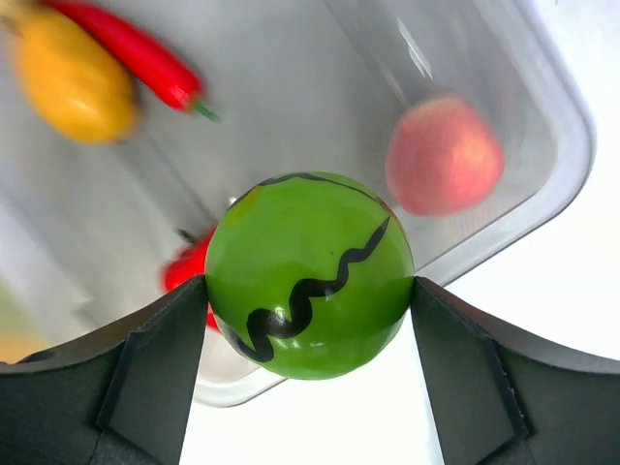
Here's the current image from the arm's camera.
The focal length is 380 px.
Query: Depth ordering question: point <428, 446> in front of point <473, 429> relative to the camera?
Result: No.
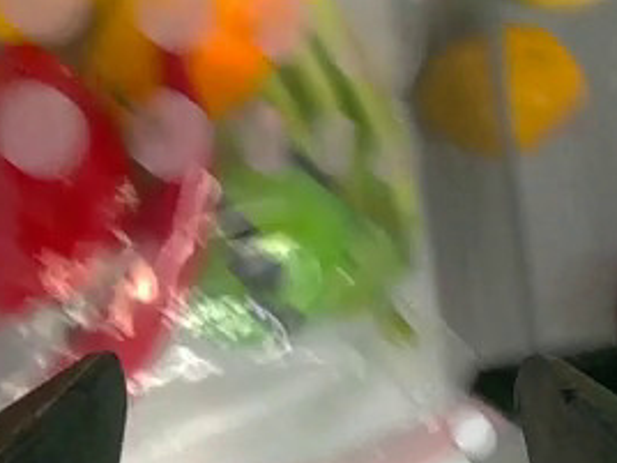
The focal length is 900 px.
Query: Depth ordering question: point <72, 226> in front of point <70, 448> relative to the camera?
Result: No.
